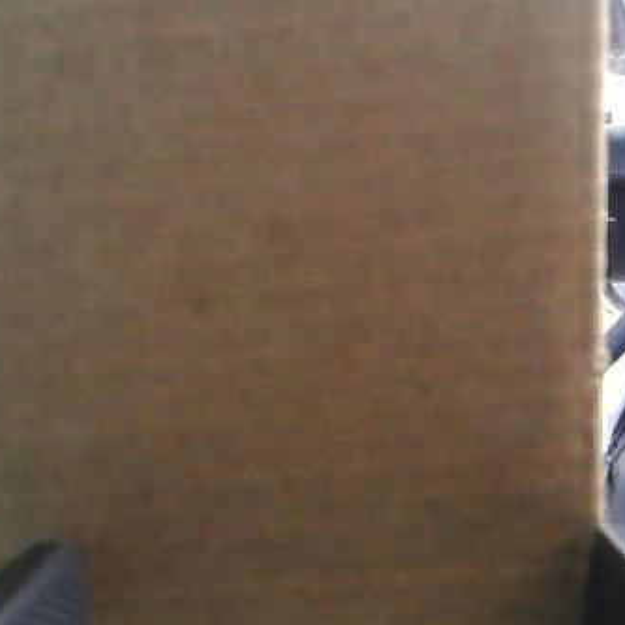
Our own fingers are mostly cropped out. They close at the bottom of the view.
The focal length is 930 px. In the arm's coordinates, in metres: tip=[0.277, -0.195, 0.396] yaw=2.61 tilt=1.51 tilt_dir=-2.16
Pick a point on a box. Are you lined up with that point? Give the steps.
Box: at (205, 329)
Going straight down, the gripper lands at: (339, 600)
Offset right in the image ≈ -0.034 m
Offset up in the image ≈ 0.005 m
Image right, in the arm's axes = (cos(yaw), sin(yaw)) = (cos(2.61), sin(2.61)) = (-0.862, 0.507)
Image up, in the arm's axes = (-sin(yaw), cos(yaw)) = (-0.507, -0.862)
Move = offset right × image right + offset up × image up = -0.034 × (-0.862, 0.507) + 0.005 × (-0.507, -0.862) = (0.027, -0.022) m
Target = tip + move = (0.277, -0.195) + (0.027, -0.022) = (0.304, -0.217) m
Distance to move = √(0.027² + (-0.022)²) = 0.035 m
Lined up (within 0.02 m)? 0.035 ≥ 0.02, so no
